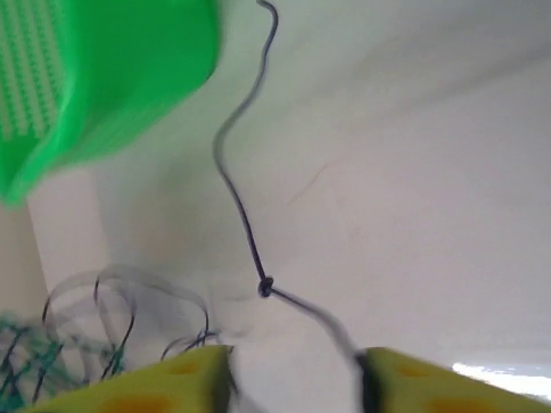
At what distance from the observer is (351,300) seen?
0.713ft

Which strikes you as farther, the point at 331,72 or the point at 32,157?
the point at 32,157

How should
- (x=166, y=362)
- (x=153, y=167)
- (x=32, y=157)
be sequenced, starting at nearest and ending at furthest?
(x=166, y=362)
(x=32, y=157)
(x=153, y=167)

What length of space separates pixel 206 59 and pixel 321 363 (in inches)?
7.16

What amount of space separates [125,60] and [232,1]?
76mm

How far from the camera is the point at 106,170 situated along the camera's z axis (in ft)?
1.446

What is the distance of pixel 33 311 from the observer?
751 mm

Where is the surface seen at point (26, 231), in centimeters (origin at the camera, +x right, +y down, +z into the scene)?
(-42.2, 4.3, 76.9)

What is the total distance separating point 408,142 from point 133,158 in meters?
0.272

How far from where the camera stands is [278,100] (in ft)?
0.769

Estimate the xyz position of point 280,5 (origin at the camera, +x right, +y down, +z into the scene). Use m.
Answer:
(0.003, -0.100, 0.221)

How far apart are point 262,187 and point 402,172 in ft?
0.311

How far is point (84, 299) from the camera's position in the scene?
1.894 ft

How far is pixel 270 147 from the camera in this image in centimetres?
24.5

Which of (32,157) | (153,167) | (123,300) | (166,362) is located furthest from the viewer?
(123,300)

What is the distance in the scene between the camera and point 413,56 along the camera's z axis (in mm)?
170

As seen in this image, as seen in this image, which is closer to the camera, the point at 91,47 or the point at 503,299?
the point at 503,299

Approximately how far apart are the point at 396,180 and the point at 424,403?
0.128 meters

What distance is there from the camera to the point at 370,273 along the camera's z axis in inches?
8.07

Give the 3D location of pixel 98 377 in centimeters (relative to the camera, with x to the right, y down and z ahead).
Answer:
(-23.1, 22.3, 58.9)

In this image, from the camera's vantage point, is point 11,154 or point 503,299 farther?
point 11,154

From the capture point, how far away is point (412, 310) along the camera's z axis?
0.623ft

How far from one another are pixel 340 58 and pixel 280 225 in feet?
0.315
